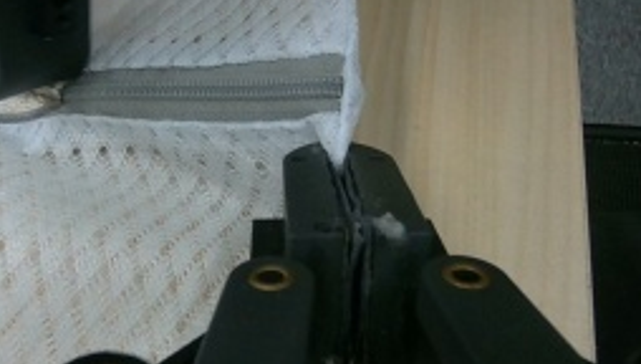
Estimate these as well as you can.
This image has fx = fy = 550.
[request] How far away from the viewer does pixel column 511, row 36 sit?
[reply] 15.4 centimetres.
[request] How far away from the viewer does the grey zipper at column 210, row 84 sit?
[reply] 13.5 centimetres.
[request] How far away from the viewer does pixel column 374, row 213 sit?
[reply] 7.7 centimetres.
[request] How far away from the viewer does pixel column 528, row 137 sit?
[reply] 14.0 centimetres.
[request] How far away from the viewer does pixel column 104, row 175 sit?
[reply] 12.8 centimetres.
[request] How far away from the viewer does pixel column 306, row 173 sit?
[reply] 8.8 centimetres.
